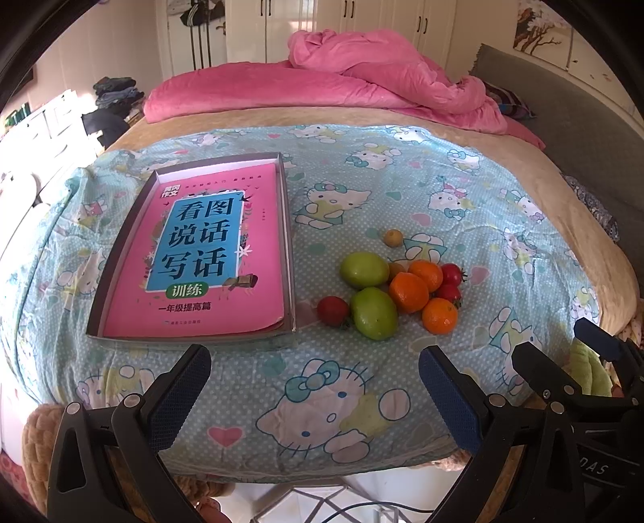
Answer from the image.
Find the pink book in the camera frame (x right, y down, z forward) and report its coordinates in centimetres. (-13.5, -1.9, 26.5)
